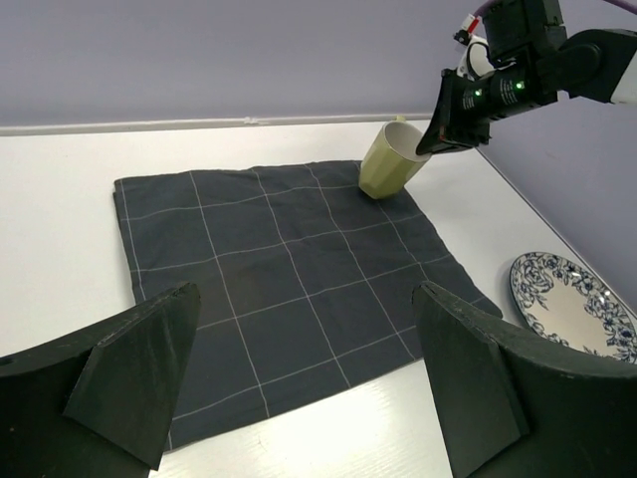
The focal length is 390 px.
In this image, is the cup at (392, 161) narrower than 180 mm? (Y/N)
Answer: Y.
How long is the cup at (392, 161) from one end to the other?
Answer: That's around 127 mm.
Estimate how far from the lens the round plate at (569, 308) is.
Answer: Depth: 619 mm.
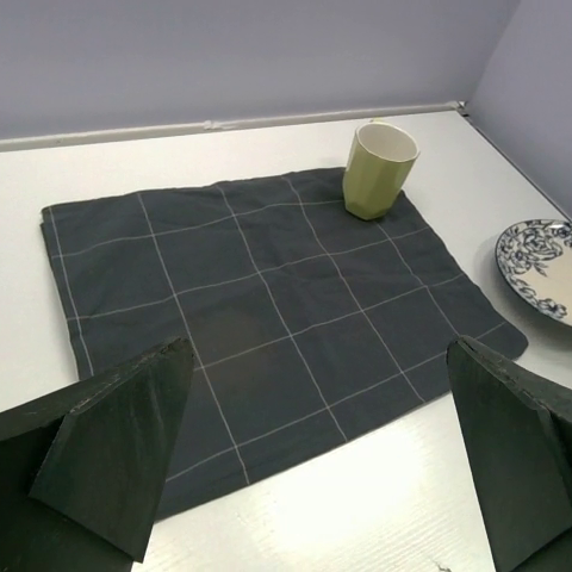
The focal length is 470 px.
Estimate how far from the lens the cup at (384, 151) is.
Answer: Depth: 607 mm.
